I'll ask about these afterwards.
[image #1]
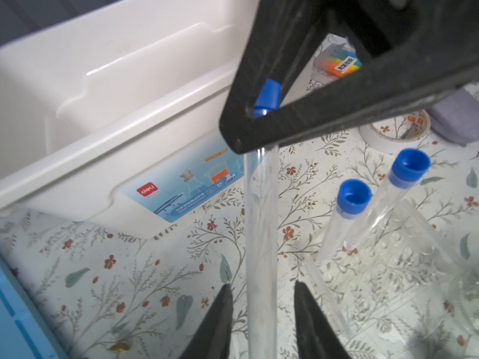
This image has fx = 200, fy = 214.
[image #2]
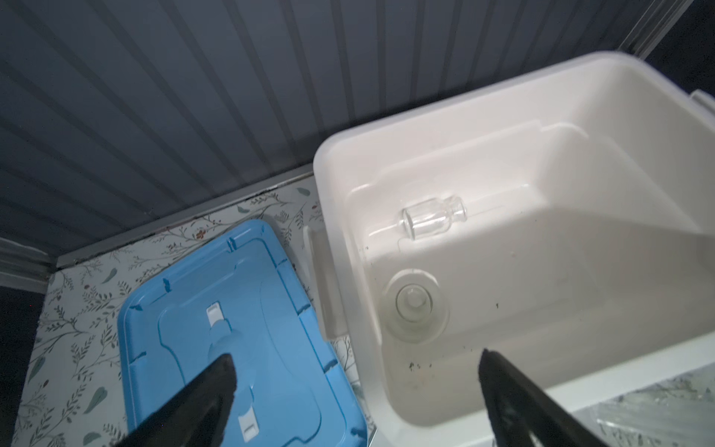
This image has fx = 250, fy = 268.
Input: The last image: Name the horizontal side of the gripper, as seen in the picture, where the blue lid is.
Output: Left
